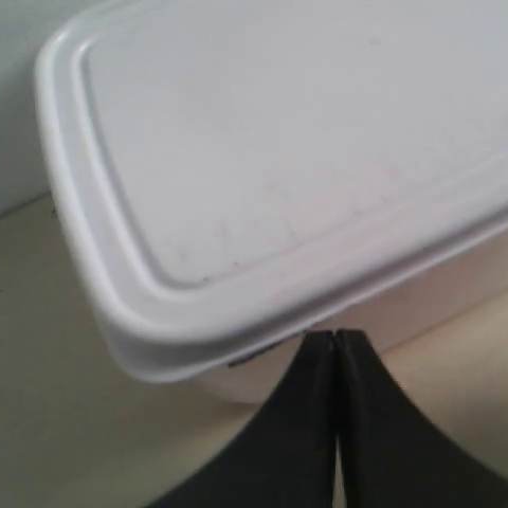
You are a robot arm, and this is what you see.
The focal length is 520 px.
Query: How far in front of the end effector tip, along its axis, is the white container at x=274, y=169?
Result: 0.018 m
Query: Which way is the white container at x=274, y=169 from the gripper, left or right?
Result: left
